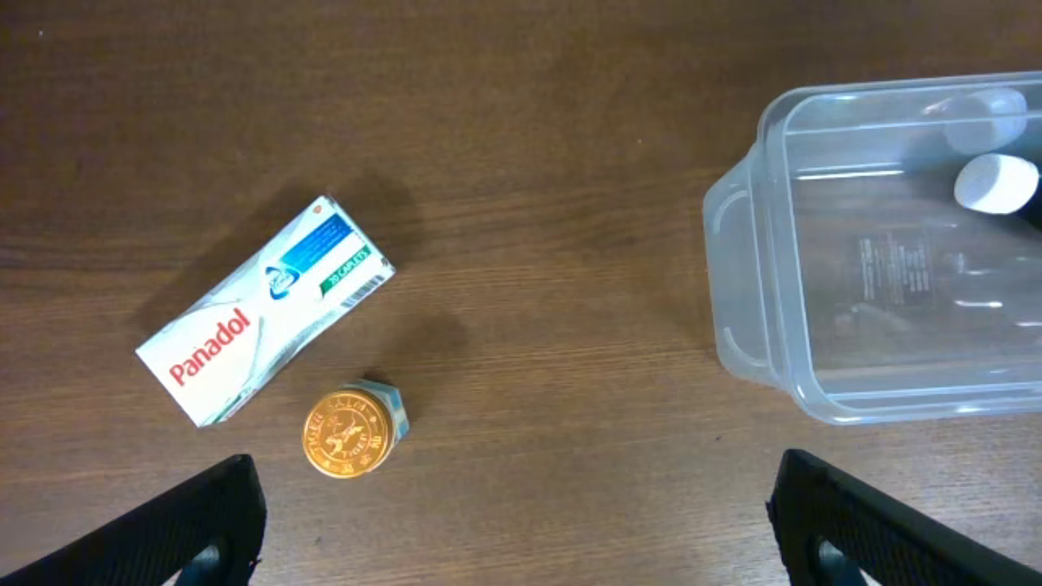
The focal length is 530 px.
Question: The white Panadol box at column 222, row 349: how long?
A) 0.120 metres
B) 0.201 metres
C) 0.072 metres
Answer: A

Question: i wonder if the white Panadol box at column 222, row 349 is wider than 0.03 metres
A) Yes
B) No
Answer: A

Question: Please compute the straight-line distance between the white Panadol box at column 222, row 349 and the container at column 876, row 282.
A) 0.549 metres
B) 0.356 metres
C) 0.230 metres
D) 0.848 metres
Answer: B

